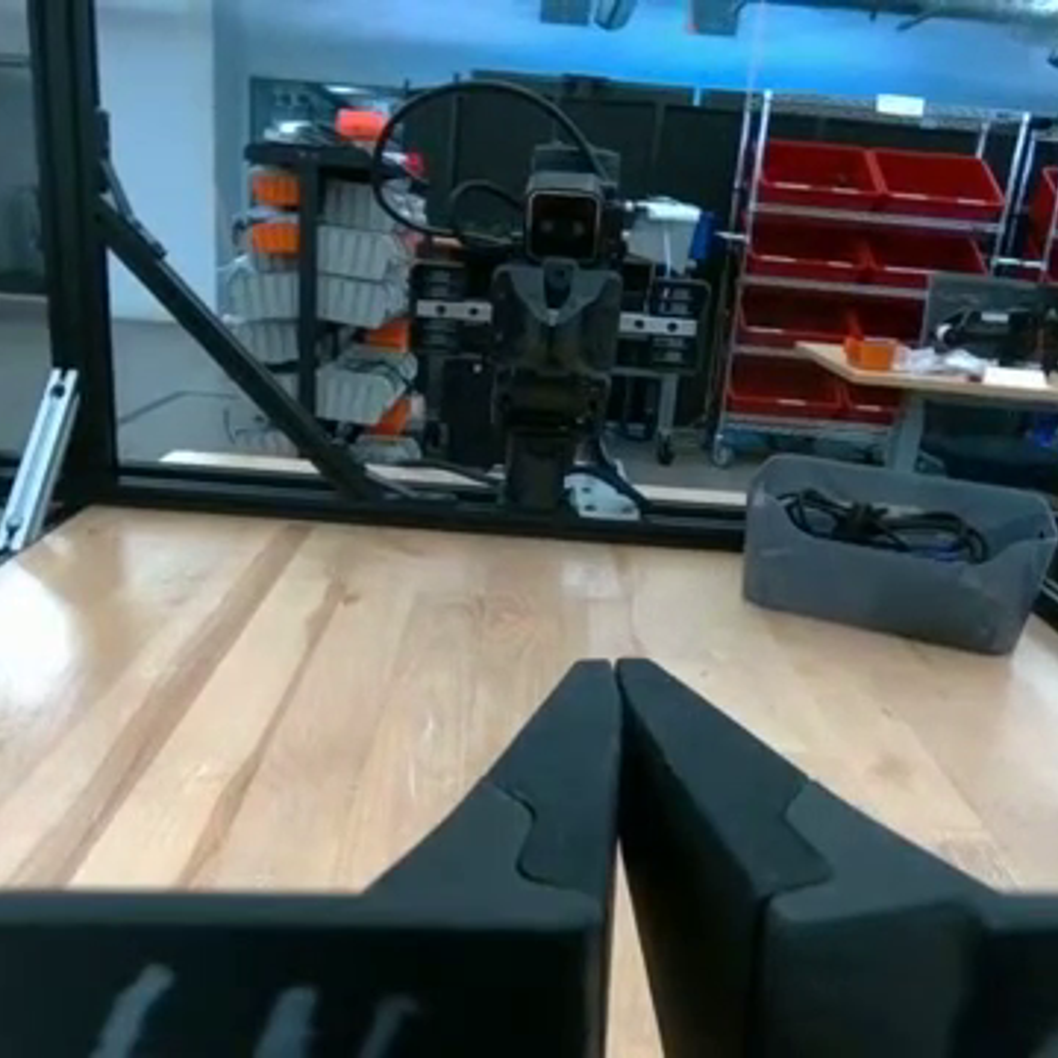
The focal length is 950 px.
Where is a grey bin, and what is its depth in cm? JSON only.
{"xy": [959, 603], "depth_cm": 58.3}
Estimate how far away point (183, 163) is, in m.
4.535
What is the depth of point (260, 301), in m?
2.626
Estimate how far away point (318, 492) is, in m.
0.770
